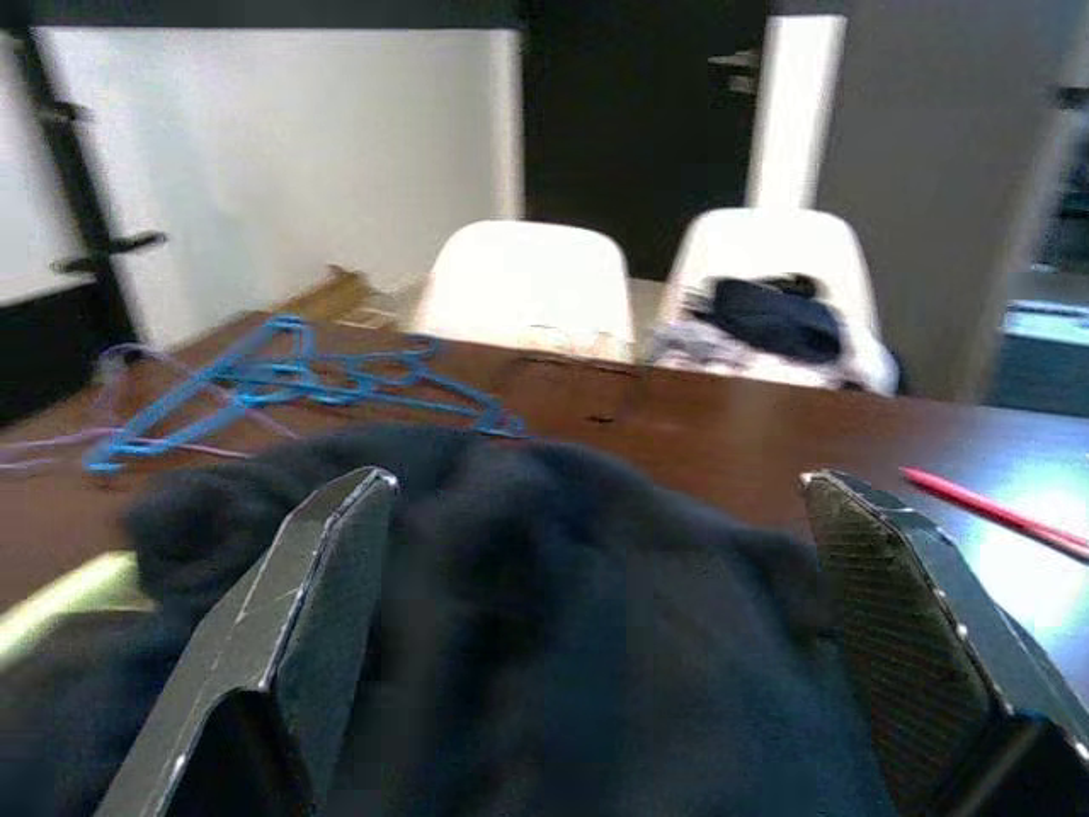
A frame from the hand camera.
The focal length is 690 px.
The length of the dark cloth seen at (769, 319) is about 18 centimetres.
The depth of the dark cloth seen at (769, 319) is 95 centimetres.
